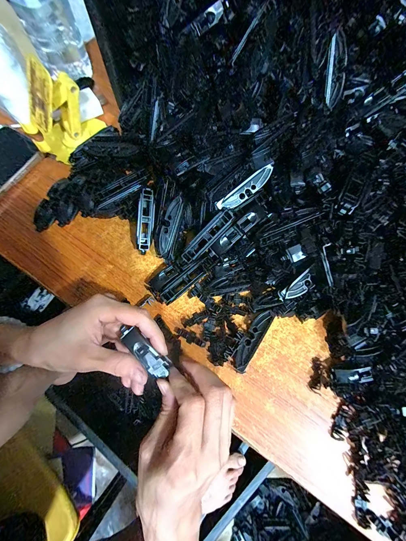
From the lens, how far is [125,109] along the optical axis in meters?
0.33

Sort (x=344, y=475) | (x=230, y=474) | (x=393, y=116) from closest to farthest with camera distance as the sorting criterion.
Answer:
(x=344, y=475) < (x=393, y=116) < (x=230, y=474)

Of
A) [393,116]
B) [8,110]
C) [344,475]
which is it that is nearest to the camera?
[344,475]

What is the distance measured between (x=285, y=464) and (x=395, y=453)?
0.346 ft

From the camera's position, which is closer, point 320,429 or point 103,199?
point 320,429

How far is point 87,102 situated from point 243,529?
1.03 meters

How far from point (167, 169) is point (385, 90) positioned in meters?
0.27

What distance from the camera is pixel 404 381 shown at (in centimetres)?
22.7

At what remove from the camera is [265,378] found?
0.27 metres

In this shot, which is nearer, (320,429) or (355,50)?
(320,429)

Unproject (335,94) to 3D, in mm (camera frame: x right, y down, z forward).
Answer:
(158, -210, 288)

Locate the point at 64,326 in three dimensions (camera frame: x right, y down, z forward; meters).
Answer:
(-0.115, 0.047, 0.201)

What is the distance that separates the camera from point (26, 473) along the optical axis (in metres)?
0.41

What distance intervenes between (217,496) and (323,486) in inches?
12.21

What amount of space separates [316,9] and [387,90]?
0.396 ft

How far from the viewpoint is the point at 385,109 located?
28.2 centimetres

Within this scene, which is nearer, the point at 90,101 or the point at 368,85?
the point at 368,85

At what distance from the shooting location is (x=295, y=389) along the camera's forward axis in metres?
0.27

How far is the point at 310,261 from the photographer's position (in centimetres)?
25.8

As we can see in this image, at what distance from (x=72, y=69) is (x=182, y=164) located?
0.893ft

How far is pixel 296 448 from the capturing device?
0.25 meters

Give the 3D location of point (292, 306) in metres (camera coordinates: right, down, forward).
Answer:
(0.100, 0.041, 0.271)

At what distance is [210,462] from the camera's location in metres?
0.17
